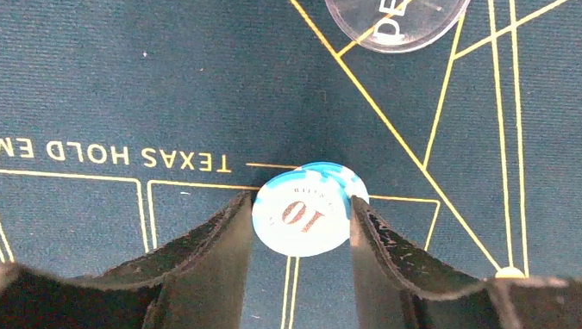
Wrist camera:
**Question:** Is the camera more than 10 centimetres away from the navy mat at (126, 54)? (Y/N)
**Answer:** Y

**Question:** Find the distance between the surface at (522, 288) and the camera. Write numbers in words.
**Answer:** three centimetres

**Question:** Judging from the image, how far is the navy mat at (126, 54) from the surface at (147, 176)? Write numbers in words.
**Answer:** five centimetres

